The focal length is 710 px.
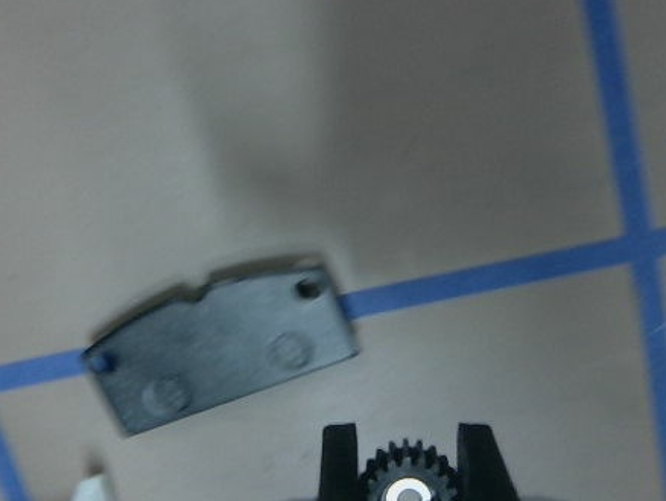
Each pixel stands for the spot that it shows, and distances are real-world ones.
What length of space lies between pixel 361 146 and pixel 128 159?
7.3 centimetres

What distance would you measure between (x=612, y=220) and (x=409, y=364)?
8.2 cm

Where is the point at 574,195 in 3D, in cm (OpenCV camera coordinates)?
(7.7, -1.8, 22.4)

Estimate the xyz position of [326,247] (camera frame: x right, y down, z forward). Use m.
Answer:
(-0.002, -0.001, 0.229)

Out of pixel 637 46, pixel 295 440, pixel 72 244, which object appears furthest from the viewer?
pixel 295 440

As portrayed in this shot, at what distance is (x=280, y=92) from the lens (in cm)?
21.4

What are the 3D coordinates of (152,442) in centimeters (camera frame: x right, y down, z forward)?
(-6.2, 6.6, 25.0)

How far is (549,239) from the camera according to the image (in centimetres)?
22.8

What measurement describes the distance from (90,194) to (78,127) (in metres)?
0.021

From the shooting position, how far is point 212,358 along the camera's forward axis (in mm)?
237

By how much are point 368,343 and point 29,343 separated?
11.3cm

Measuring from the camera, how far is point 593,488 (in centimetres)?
25.7

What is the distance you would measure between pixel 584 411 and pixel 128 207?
0.169 m

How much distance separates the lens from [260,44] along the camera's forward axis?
8.26 inches

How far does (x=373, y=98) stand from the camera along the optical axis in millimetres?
214

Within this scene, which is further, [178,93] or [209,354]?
[209,354]

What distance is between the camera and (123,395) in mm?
241

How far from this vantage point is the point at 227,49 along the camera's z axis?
0.210m

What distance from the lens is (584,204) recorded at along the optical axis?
22.4 centimetres

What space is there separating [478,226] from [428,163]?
0.027 meters

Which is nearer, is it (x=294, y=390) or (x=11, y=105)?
(x=11, y=105)

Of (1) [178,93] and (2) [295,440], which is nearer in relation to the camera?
(1) [178,93]

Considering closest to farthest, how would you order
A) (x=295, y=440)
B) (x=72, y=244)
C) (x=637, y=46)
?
(x=637, y=46) → (x=72, y=244) → (x=295, y=440)
